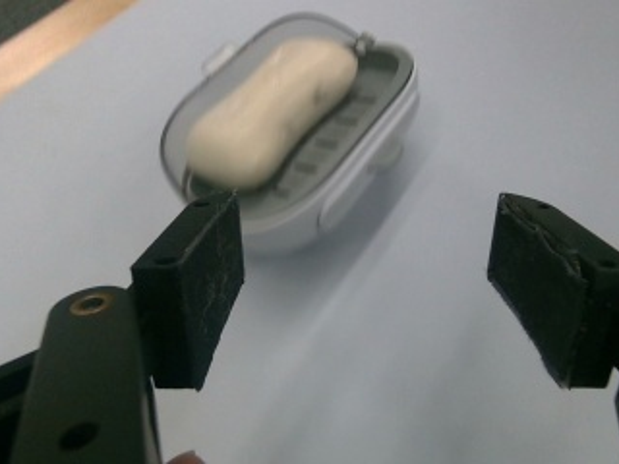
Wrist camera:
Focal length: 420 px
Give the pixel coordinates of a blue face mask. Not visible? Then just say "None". None
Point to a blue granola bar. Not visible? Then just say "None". None
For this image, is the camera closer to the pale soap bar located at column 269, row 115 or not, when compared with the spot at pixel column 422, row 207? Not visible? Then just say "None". yes
